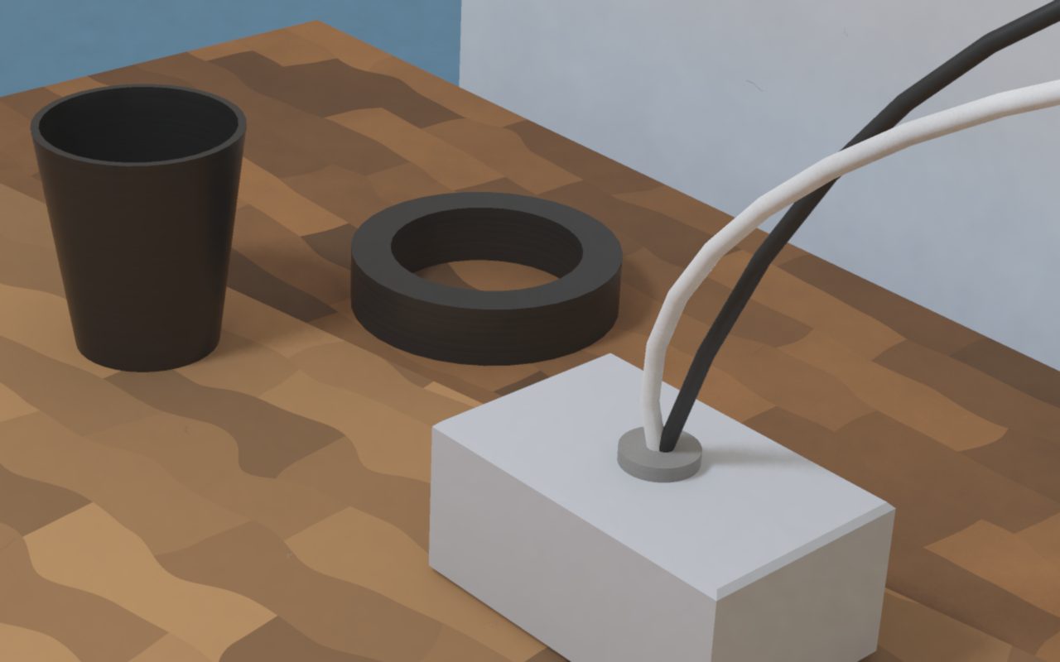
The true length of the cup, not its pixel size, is 4 inches.
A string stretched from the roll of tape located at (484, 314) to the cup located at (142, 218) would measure 5 inches.
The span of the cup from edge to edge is 3 inches.
